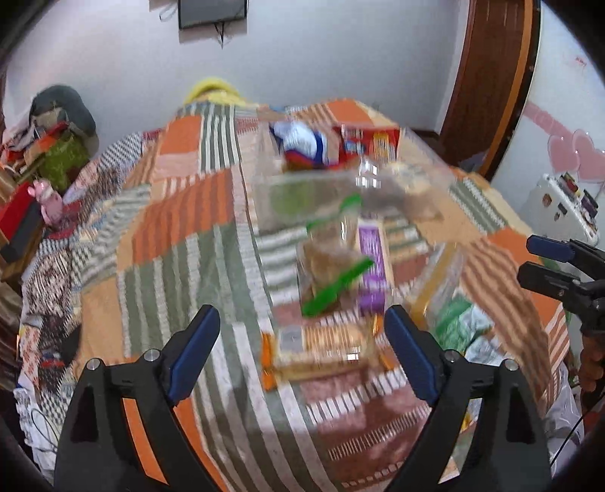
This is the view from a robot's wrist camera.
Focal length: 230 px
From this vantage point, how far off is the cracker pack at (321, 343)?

6.6 in

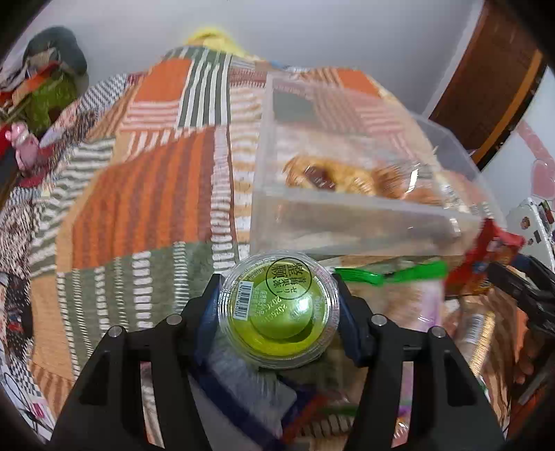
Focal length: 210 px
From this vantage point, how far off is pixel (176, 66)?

15.0 in

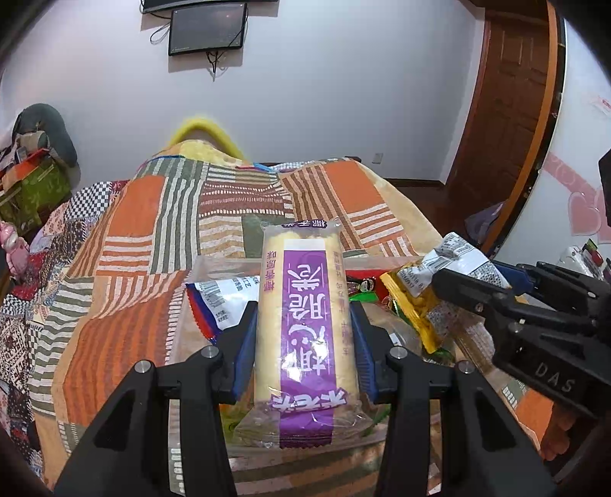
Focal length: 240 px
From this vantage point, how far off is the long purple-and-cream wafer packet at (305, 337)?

3.7 in

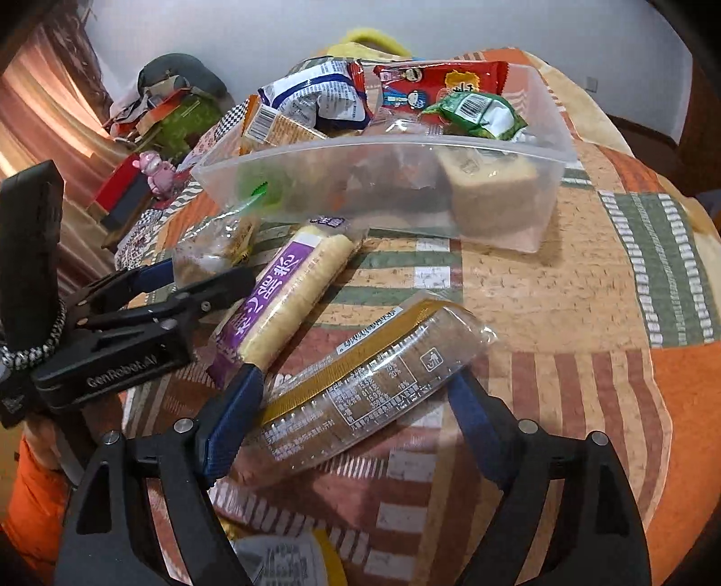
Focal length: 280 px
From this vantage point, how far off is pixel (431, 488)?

3.6 in

